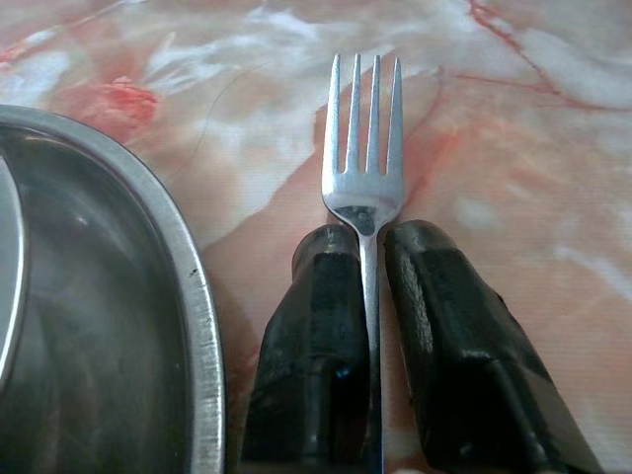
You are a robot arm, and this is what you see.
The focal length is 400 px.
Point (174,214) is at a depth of 9.2 cm.
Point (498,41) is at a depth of 16.5 cm.
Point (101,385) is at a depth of 9.4 cm.
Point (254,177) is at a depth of 12.8 cm.
